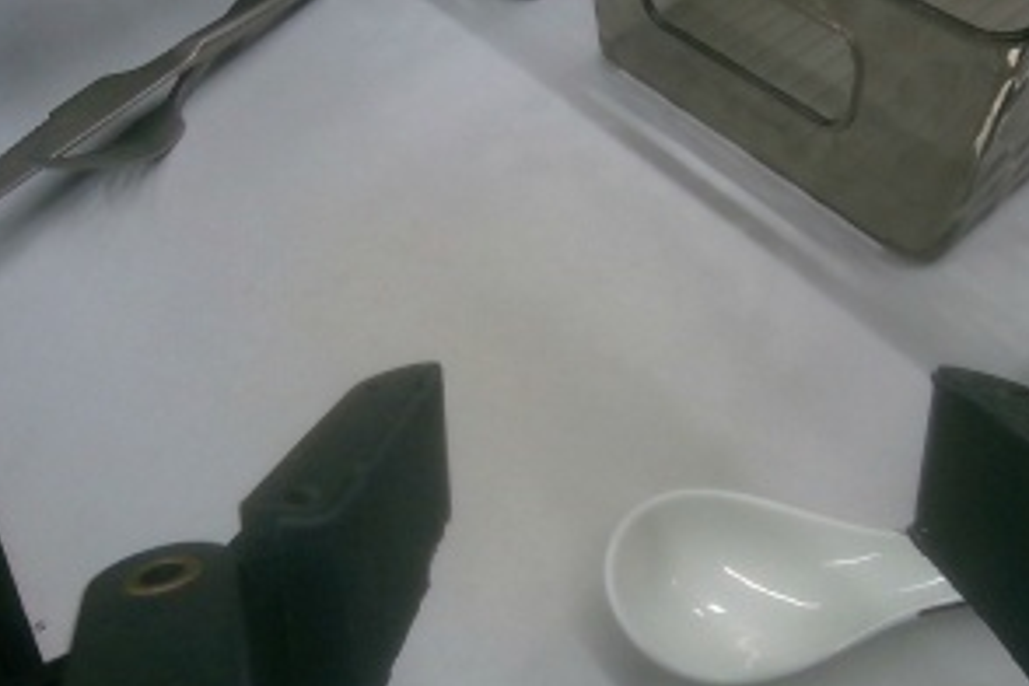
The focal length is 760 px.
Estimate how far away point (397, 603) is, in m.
0.080
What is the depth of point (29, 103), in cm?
30.2
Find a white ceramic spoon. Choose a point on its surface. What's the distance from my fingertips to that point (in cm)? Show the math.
Where the fingertips would meet: pixel (675, 405), depth ≈ 11.2 cm
White ceramic spoon: pixel (750, 582), depth ≈ 17.8 cm
Ahead = object depth - fingertip depth = 17.8 - 11.2 = 6.6 cm
Right of the fingertips ≈ 2.3 cm
Down from the fingertips ≈ 4.5 cm
Distance = sqrt(ahead^2 + right^2 + down^2) = sqrt(6.6^2 + 2.3^2 + 4.5^2) = 8.3 cm
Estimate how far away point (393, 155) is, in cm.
26.8
